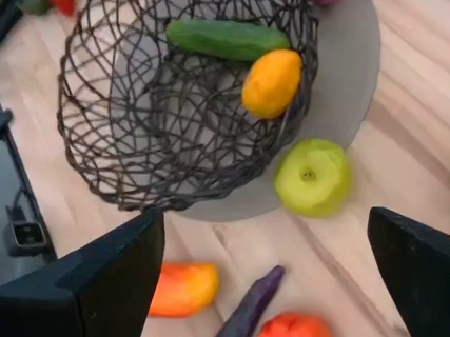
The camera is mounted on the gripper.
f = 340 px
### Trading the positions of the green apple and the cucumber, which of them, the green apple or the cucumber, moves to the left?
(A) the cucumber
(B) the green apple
B

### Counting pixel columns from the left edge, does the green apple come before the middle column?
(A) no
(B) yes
A

